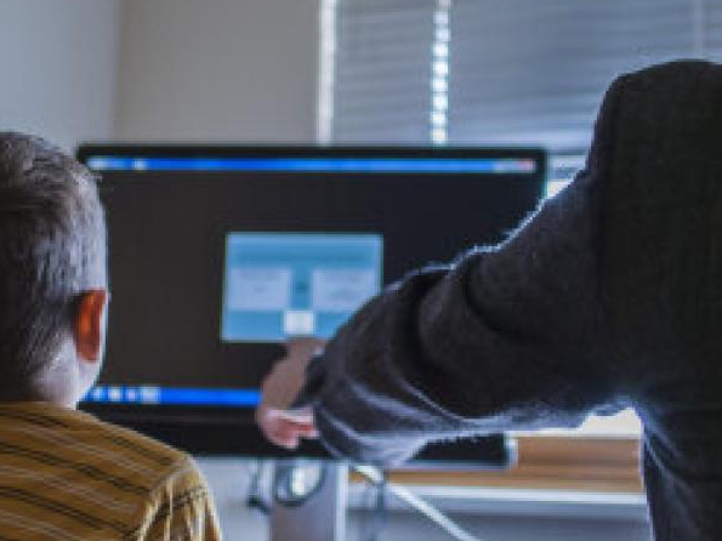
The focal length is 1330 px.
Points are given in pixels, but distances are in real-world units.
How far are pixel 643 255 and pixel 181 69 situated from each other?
154 centimetres

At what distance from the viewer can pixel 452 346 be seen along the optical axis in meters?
0.98

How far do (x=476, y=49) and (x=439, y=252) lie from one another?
2.29 ft

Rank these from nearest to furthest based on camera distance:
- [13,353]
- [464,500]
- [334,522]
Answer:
1. [13,353]
2. [334,522]
3. [464,500]

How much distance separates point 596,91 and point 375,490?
0.72 metres

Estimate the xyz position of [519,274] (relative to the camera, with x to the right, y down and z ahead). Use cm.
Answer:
(11, 0, 92)

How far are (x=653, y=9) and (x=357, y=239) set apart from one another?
77cm

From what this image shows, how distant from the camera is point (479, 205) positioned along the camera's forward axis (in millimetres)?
1613

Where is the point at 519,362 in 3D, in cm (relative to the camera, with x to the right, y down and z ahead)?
(11, 6, 95)

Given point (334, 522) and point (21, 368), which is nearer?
point (21, 368)

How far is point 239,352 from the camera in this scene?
163 centimetres

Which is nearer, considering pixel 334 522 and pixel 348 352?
pixel 348 352

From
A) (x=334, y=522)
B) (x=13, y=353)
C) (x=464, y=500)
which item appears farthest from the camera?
(x=464, y=500)

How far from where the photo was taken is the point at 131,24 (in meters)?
2.31

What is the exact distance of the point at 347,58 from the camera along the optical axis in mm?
2247

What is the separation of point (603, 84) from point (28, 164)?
1.26m

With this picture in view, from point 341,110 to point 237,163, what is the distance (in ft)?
1.94

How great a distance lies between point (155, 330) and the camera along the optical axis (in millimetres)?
1651

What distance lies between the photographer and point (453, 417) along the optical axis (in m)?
1.04

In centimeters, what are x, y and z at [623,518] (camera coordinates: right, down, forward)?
(36, 34, 185)

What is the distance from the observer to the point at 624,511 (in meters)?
1.84

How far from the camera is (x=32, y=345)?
1026 mm

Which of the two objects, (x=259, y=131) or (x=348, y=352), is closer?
(x=348, y=352)
